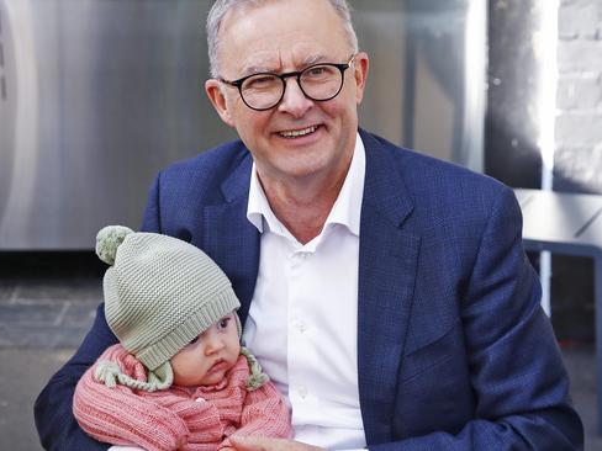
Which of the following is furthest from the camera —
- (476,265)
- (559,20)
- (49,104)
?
(49,104)

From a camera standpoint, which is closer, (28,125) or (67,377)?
(67,377)

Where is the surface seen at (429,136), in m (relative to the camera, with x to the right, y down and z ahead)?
(0.56, -0.39, 5.12)

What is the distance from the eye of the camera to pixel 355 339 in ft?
7.22

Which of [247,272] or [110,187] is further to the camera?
[110,187]

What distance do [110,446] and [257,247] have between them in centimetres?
48

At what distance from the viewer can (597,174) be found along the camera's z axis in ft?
14.3

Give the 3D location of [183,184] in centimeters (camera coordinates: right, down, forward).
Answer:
(-24, -8, 241)

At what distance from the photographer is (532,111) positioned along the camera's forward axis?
15.1 feet

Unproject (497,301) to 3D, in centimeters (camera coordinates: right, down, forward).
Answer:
(35, 13, 209)

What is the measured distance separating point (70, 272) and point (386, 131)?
1.67 metres

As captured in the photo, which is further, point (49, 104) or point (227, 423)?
point (49, 104)

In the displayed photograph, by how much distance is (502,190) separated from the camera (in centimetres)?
216

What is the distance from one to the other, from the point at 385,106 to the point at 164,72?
0.96 meters

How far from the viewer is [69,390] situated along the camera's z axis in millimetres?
2260

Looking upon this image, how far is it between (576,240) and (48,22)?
2.49 m

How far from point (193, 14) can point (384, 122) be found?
3.09ft

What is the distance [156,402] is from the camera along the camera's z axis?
6.83ft

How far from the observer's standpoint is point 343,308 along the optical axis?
2.22 meters

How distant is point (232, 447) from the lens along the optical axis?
2.08 metres

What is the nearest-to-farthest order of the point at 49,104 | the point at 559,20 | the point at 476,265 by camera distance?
the point at 476,265 < the point at 559,20 < the point at 49,104

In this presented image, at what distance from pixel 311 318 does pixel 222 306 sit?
7.6 inches

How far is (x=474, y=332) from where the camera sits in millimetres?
2113
